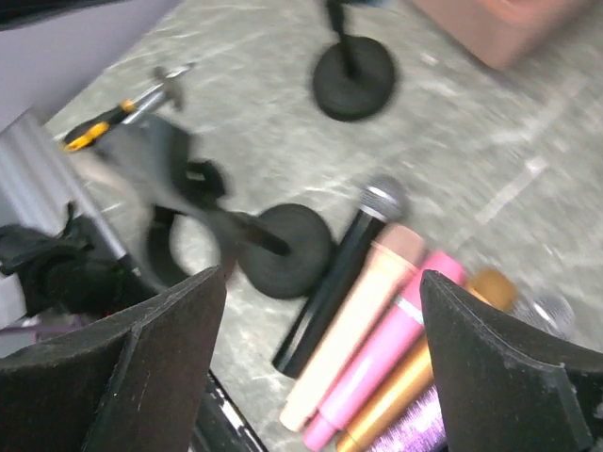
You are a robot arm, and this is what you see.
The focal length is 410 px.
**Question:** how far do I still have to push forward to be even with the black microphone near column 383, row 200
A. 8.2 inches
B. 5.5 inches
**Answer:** A. 8.2 inches

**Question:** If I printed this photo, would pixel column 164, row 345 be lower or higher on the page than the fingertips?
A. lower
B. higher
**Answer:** A. lower

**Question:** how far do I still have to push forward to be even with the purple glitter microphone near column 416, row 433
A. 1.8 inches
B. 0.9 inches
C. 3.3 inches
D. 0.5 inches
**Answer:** D. 0.5 inches

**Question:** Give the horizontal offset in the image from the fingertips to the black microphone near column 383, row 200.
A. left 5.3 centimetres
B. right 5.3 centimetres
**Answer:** B. right 5.3 centimetres

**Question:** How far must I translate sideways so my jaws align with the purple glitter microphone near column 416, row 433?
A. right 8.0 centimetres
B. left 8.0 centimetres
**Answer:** A. right 8.0 centimetres

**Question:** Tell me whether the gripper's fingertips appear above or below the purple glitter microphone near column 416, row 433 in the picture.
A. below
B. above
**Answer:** B. above

